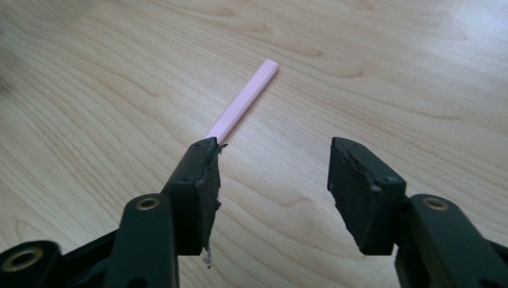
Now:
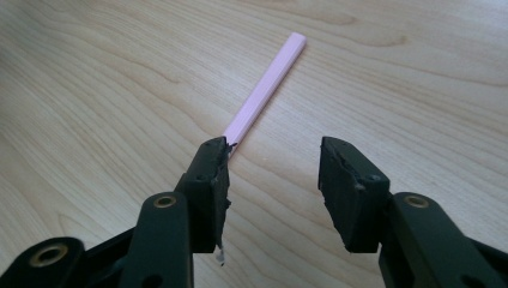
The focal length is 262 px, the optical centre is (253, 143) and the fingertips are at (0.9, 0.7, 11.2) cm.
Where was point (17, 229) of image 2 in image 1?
out of view
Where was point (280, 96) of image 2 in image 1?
[253, 114]
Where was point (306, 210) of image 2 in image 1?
[272, 220]
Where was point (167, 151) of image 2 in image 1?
[140, 159]
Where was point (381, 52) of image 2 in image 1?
[342, 82]
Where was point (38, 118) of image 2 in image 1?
[6, 120]
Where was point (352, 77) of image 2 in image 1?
[318, 101]
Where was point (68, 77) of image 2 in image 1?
[45, 82]
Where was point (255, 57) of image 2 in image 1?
[232, 77]
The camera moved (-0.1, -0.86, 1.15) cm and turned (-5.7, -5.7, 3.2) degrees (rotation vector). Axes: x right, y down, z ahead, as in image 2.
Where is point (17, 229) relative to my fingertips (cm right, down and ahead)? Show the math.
Same point in image 1: out of view, so can't triangulate
Estimated depth ≈ 19.5 cm
Right of the camera ≈ -17.8 cm
Down from the camera ≈ 6.5 cm
Offset = (right, down, depth) − fingertips = (-17.8, 6.5, 19.5) − (0.9, 0.7, 11.2) = (-18.7, 5.8, 8.3) cm
Is that point where the fingertips would close? no
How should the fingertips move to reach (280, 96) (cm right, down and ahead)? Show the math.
Same point in image 1: (253, 114)
Lens distortion: small
With the camera's turn undone = (253, 114) rotated by (5.7, 5.7, -3.2) degrees = (277, 86)
Shift in y = 86 − 96 = -10 px
Pixels from centre = 86 − 143 = -57 px
Depth = (focal length × move down − pixels from centre × move ahead) / shift = (262 × (-0.86) − (-57) × 1.15) / (-10) = (-225.32 − (-65.55)) / (-10) = -159.77 / (-10) = 16.0 cm
Right of the camera = (x − centre x) × depth / focal length = (280 − 253) × 16.0 / 262 = 1.6 cm
Down from the camera = (y − centre y) × depth / focal length = (96 − 143) × 16.0 / 262 = -2.9 cm
Offset = (right, down, depth) − fingertips = (1.6, -2.9, 16.0) − (0.9, 0.7, 11.2) = (0.7, -3.6, 4.8) cm
Is that point where the fingertips would close? no
